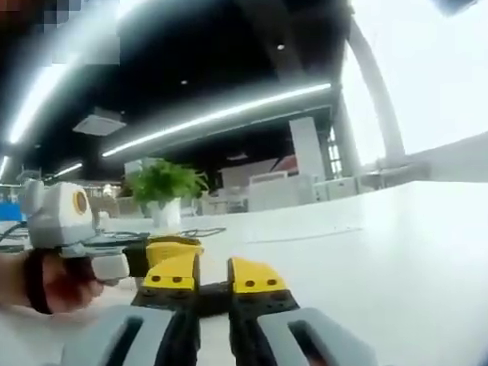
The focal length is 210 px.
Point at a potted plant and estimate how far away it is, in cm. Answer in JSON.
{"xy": [159, 186], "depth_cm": 91.0}
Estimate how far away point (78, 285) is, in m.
0.131
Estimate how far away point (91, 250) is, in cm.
14.9
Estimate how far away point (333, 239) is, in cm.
35.1
